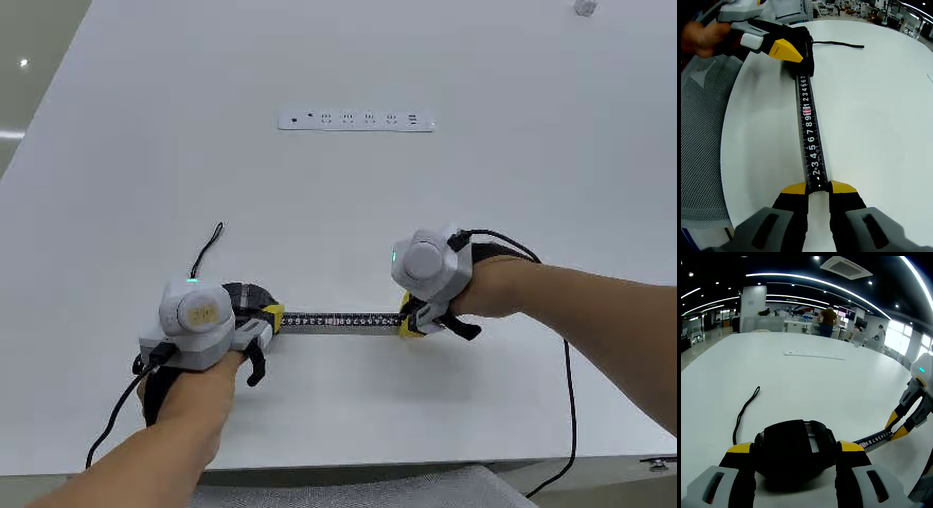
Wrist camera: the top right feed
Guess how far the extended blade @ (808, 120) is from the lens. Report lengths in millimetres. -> The depth is 139 millimetres.
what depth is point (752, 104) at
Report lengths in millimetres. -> Looks like 186 millimetres.
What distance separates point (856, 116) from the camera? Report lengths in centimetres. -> I'd say 15 centimetres.
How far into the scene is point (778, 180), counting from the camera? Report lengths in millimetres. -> Roughly 132 millimetres.
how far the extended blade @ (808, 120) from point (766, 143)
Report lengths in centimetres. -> roughly 7 centimetres
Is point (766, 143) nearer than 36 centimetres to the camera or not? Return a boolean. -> true
